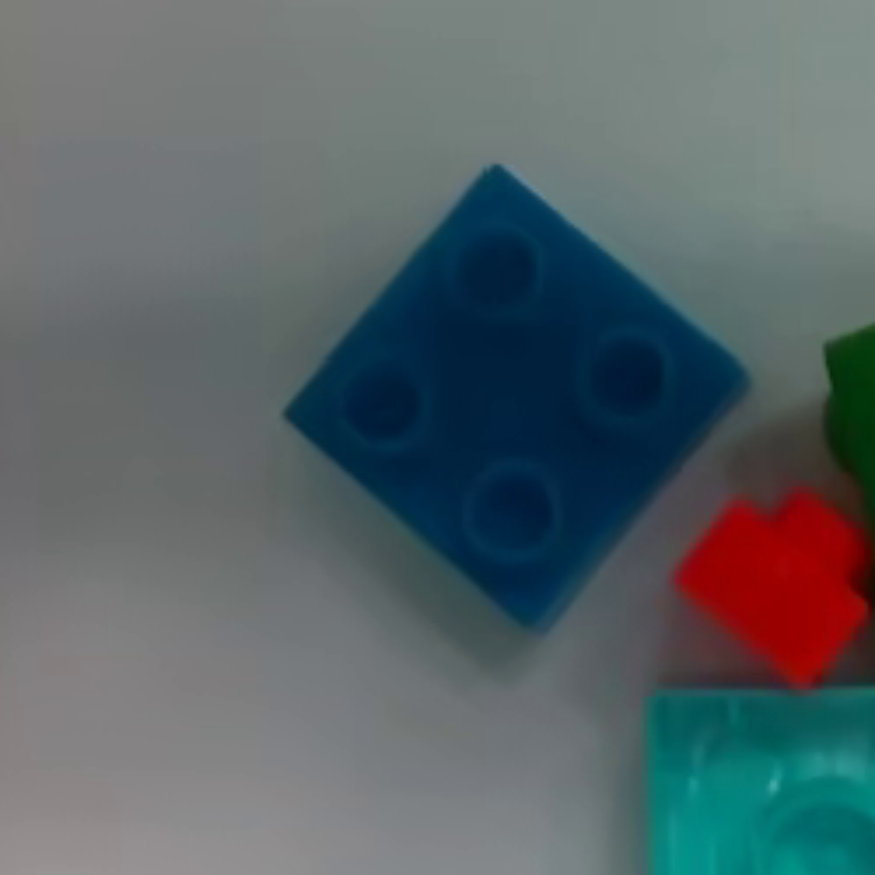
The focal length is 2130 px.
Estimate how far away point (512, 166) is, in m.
0.204
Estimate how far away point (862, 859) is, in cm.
18.5
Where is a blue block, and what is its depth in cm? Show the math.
Location: (519, 393)
Edges: (387, 291), (643, 503)
Size in pixels = √((643 - 387)² + (503 - 291)²) = 332 px
Actual size ≈ 3.1 cm
Depth = focal length · actual size / size in pixels = 2130 · 3.1 / 332 = 19.9 cm
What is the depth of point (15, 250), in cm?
20.7
